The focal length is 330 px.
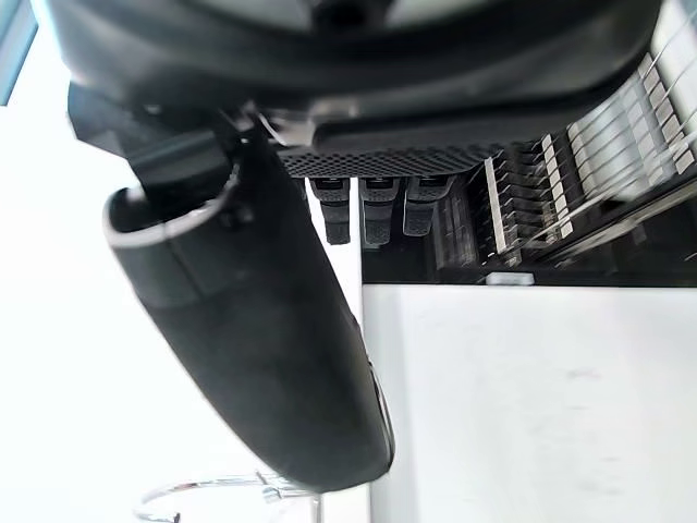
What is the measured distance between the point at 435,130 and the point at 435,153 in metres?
0.033

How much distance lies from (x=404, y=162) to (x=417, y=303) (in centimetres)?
34.8

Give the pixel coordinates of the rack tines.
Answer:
(567, 184)

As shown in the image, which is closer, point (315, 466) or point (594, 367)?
point (315, 466)

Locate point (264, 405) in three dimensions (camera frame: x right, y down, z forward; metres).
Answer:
(-0.018, 0.027, 0.066)

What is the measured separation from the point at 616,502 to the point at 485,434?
6.75 inches

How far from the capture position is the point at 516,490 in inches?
14.50

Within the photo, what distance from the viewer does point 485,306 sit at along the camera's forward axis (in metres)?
0.434

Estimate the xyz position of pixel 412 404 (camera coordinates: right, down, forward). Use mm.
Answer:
(68, 159, 384)

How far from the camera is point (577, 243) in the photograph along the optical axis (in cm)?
46.8

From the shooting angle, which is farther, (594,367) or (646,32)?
(594,367)

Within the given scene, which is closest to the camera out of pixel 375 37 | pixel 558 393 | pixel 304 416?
pixel 375 37

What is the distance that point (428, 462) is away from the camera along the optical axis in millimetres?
367

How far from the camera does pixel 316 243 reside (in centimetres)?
6.3

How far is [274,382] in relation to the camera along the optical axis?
0.063 meters

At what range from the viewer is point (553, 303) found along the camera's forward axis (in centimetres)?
44.7

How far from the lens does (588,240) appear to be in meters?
0.455

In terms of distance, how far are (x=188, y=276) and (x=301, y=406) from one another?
0.035m
